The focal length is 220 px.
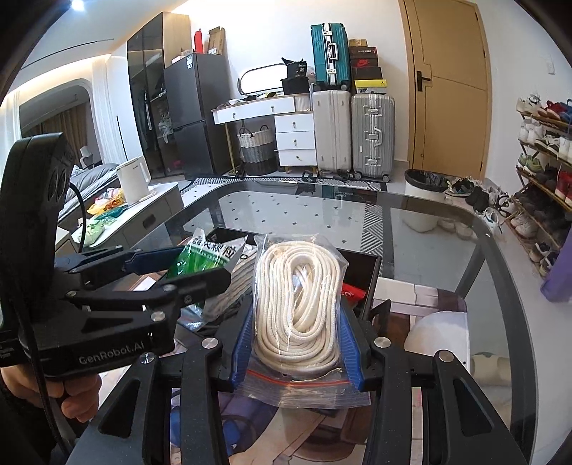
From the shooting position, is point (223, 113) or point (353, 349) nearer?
point (353, 349)

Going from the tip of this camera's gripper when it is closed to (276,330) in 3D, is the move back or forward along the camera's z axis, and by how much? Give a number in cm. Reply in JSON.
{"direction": "back", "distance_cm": 2.1}

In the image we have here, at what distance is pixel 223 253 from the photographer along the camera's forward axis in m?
0.160

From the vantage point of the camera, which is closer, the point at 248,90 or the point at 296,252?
the point at 296,252

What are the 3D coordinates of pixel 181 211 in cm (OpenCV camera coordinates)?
(-28.5, -9.0, 48.3)

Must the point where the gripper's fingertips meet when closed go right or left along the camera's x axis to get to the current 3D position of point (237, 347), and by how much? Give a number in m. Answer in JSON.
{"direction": "left", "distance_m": 0.024}

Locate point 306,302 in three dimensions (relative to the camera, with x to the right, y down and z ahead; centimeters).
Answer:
(0.5, 2.9, 11.5)

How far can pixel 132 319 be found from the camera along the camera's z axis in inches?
2.85

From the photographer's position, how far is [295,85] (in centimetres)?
145.6

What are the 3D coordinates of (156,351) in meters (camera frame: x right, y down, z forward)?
(-0.063, 0.046, 0.076)

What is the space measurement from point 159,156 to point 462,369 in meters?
3.167

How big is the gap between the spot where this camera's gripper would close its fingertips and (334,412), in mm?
99

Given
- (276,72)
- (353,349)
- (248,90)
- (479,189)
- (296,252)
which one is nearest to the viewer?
(353,349)

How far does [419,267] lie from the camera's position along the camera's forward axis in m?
0.281

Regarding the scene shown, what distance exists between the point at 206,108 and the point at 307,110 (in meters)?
1.042

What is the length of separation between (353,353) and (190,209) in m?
0.533

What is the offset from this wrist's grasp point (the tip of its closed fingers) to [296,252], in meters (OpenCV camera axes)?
(-0.002, -0.034, 0.000)

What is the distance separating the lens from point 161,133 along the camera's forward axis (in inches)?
80.93

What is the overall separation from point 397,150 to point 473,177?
0.935 m

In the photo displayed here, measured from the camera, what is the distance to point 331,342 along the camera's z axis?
0.104m

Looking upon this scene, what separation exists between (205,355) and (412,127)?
2332 millimetres

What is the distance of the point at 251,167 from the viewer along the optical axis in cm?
199.3

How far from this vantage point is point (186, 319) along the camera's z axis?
0.132 m

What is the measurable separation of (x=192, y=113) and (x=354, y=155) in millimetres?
1639

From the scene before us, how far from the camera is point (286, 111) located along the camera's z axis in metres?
1.572

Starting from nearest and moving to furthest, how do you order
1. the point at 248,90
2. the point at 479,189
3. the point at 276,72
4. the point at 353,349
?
the point at 353,349 < the point at 479,189 < the point at 276,72 < the point at 248,90

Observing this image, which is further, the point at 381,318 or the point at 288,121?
the point at 288,121
